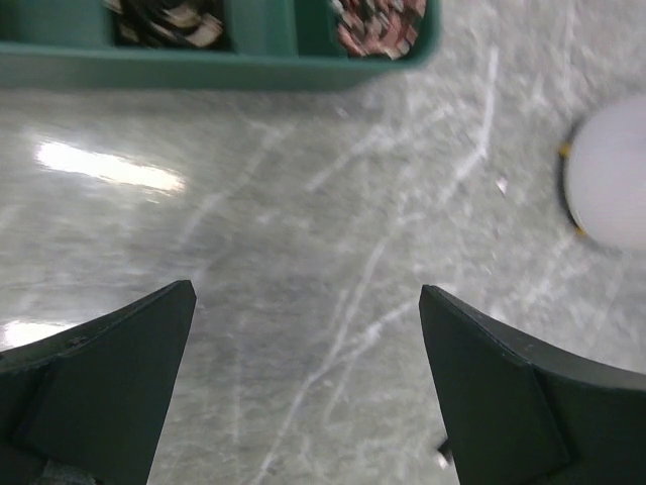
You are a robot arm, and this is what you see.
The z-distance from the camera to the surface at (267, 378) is 30.0 cm.
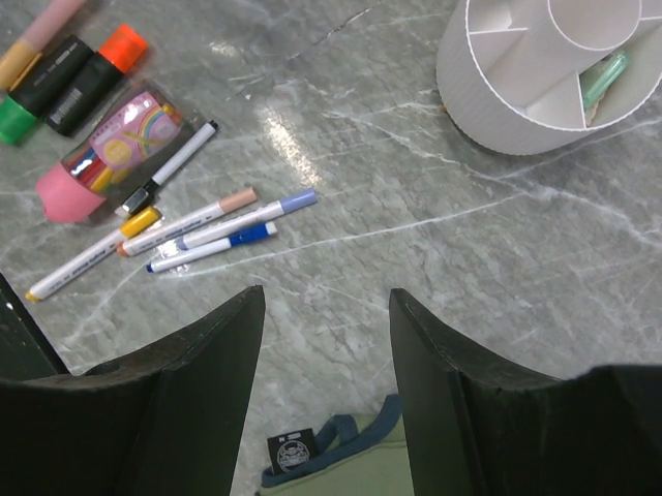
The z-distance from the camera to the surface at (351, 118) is 36.2 cm.
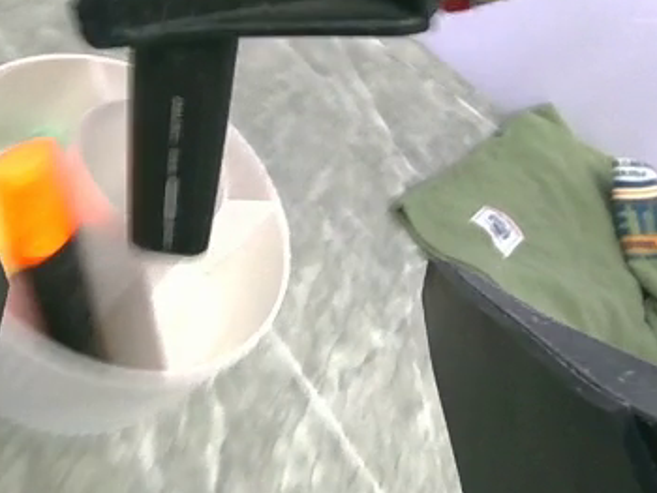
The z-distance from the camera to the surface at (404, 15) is 16.4 cm.
